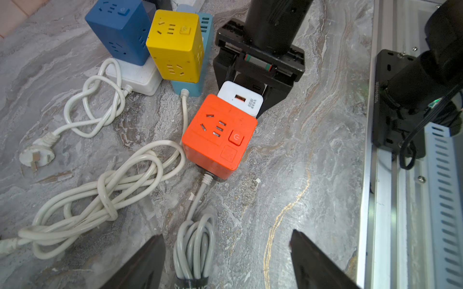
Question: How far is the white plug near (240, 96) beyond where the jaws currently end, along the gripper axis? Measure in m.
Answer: approx. 0.133m

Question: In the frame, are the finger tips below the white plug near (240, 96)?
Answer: yes

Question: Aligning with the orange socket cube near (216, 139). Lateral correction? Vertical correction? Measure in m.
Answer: left 0.011m / up 0.021m

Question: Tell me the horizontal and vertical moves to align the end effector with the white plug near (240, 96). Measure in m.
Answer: right 0.015m / up 0.052m

